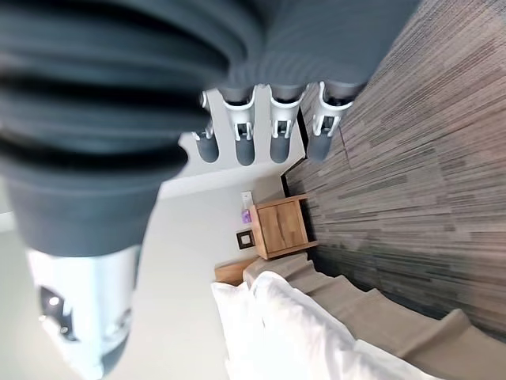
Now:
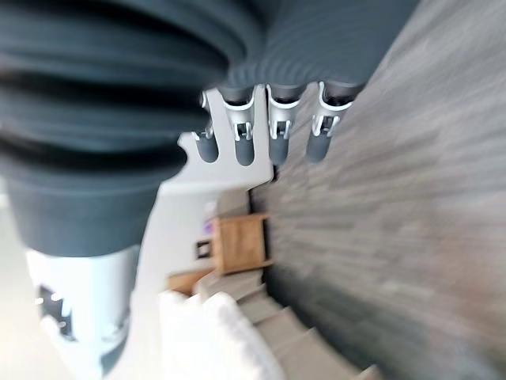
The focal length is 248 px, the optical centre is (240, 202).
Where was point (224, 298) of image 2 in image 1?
[271, 275]
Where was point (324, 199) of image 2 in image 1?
[366, 159]
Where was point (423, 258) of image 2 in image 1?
[496, 192]
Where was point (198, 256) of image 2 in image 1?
[240, 247]
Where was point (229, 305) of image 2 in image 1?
[277, 281]
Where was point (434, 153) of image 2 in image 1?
[489, 67]
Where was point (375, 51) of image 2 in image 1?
on the gripper
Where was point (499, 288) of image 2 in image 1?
out of view
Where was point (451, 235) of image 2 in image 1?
out of view
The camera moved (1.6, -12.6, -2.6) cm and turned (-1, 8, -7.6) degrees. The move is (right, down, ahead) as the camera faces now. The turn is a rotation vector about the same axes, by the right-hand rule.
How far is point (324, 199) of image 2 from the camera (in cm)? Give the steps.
In image 1: (366, 159)
Lens distortion: small
Corrected for the turn = (366, 159) rotated by (1, -8, 7.6) degrees = (330, 171)
Shift in y = 171 − 199 = -28 px
Pixels from centre = 171 − 202 = -31 px
Depth = (focal length × move down − pixels from centre × move ahead) ÷ shift = (248 × (-12.6) − (-31) × (-2.6)) ÷ (-28) = (-3124.8 − 80.6) ÷ (-28) = -3205.4 ÷ (-28) = 114.5 cm
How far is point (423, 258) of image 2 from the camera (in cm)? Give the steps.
In image 1: (496, 192)
Lens distortion: small
Corrected for the turn = (496, 192) rotated by (1, -8, 7.6) degrees = (433, 217)
Shift in y = 217 − 258 = -41 px
Pixels from centre = 217 − 202 = 15 px
Depth = (focal length × move down − pixels from centre × move ahead) ÷ shift = (248 × (-12.6) − 15 × (-2.6)) ÷ (-41) = (-3124.8 − (-39)) ÷ (-41) = -3085.8 ÷ (-41) = 75.3 cm
